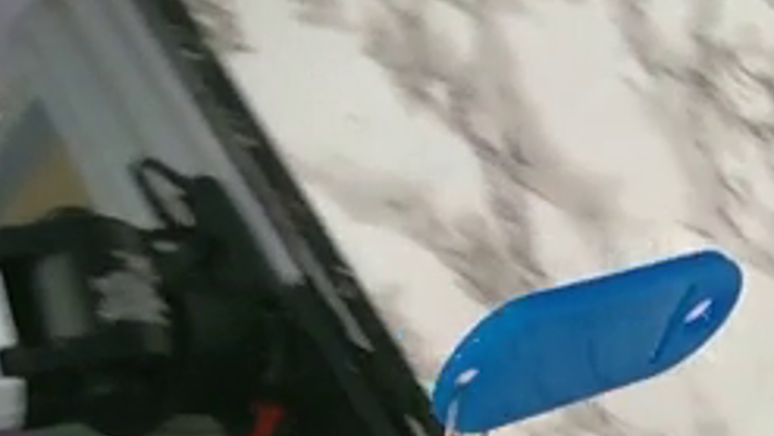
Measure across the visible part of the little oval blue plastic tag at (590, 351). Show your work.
True size ≈ 1.5 cm
Endpoints: (570, 288), (604, 392)
Size in pixels = √((604 - 570)² + (392 - 288)²) = 109 px
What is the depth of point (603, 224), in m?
0.509
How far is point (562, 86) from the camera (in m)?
0.524
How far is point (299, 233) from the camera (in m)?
0.610
